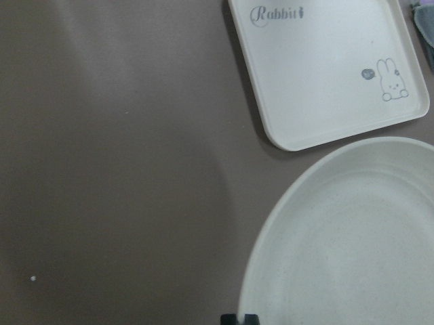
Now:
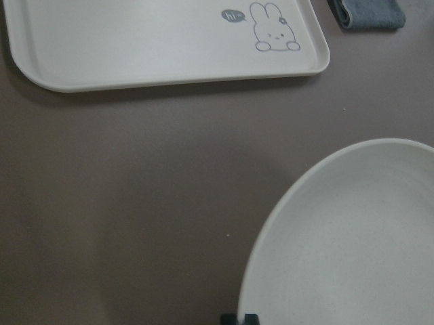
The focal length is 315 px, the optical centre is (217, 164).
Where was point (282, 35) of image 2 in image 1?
[397, 85]
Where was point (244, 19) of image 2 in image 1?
[374, 75]
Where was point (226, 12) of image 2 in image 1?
[363, 72]
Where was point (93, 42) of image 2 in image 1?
[296, 110]
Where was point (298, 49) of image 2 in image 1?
[407, 95]
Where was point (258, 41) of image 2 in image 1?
[384, 93]
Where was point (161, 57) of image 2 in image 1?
[332, 116]
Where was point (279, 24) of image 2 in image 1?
[395, 75]
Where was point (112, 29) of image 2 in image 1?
[304, 98]
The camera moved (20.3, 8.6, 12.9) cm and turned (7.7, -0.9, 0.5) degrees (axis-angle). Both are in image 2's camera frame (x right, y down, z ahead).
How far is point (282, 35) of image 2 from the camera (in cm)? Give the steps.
Same point in image 1: (397, 85)
Lens distortion: small
Without the rotation = (397, 85) rotated by (-7.7, 0.9, -0.5) degrees = (399, 127)
Parallax in x = 399 - 282 = 117 px
Pixels from centre = 399 - 217 = 182 px
Depth = (focal length * move right - pixels from centre * move ahead) / parallax = (315 * 20.3 - 182 * 12.9) / 117 = (6394.5 - 2347.8) / 117 = 4046.7 / 117 = 34.6 cm
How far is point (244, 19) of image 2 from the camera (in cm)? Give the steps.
Same point in image 1: (374, 75)
Lens distortion: small
Without the rotation = (374, 75) rotated by (-7.7, 0.9, -0.5) degrees = (375, 117)
Parallax in x = 375 - 244 = 131 px
Pixels from centre = 375 - 217 = 158 px
Depth = (focal length * move right - pixels from centre * move ahead) / parallax = (315 * 20.3 - 158 * 12.9) / 131 = (6394.5 - 2038.2) / 131 = 4356.3 / 131 = 33.3 cm
